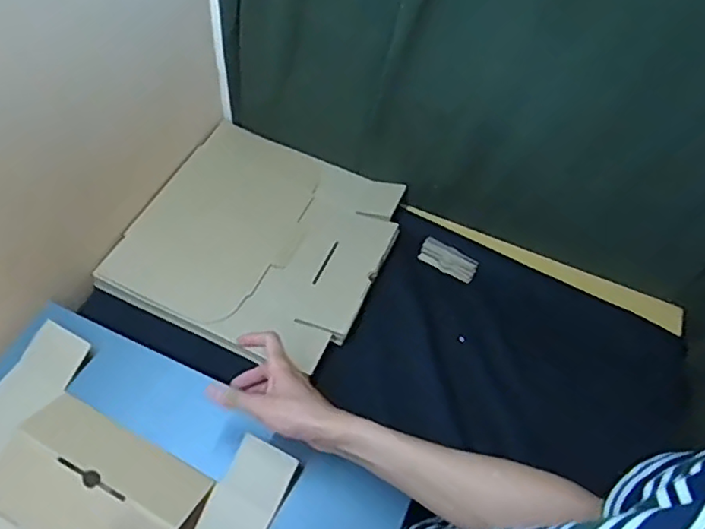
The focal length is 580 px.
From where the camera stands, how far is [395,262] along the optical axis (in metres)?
0.89

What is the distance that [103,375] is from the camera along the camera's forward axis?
2.308ft

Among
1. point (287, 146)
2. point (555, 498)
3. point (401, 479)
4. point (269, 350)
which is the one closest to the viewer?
point (555, 498)

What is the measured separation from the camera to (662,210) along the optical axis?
784 millimetres

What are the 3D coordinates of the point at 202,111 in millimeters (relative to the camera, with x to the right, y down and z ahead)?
(-238, -243, 915)

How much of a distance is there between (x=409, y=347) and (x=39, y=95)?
0.60 metres

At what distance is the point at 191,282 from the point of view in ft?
2.67

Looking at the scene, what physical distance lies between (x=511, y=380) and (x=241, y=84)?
0.59m

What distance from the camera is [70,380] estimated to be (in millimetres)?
683

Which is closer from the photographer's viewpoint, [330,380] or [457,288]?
[330,380]

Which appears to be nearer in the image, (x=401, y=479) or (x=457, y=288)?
(x=401, y=479)

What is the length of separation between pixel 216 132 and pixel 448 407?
0.57 metres

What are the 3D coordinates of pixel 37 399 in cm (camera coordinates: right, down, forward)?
(-36.3, 15.5, 66.7)

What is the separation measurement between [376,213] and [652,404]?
0.48 m

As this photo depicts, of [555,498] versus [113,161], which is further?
[113,161]

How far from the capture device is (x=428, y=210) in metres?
0.97

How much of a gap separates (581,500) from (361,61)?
1.892 ft

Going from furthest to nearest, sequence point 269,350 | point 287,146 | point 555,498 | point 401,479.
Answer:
point 287,146 > point 269,350 > point 401,479 > point 555,498

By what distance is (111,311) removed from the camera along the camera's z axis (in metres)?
0.82

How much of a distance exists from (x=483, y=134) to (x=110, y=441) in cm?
60.2

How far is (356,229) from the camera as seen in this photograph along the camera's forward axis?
0.90 m

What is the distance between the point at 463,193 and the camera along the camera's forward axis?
36.36 inches

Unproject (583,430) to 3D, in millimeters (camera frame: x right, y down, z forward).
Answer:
(317, 227, 818)
